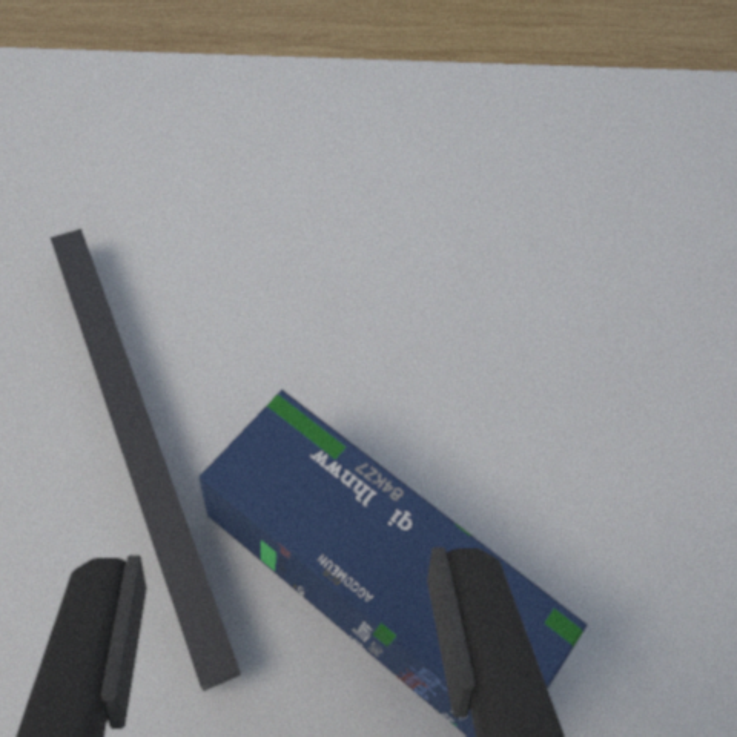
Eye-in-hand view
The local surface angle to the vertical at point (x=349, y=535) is 90 deg.
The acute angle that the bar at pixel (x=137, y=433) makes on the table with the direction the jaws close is 69 deg.
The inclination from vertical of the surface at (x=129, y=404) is 90 deg.
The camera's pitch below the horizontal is 62 deg.
